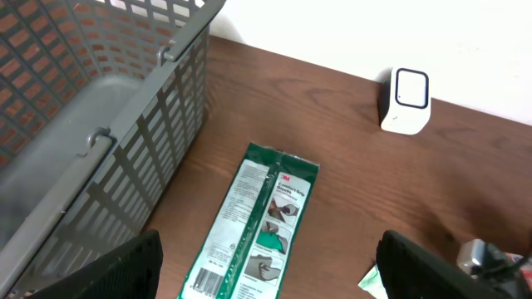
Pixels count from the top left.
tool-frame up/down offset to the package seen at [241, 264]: 10.4 inches down
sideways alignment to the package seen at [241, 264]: 1.6 inches left
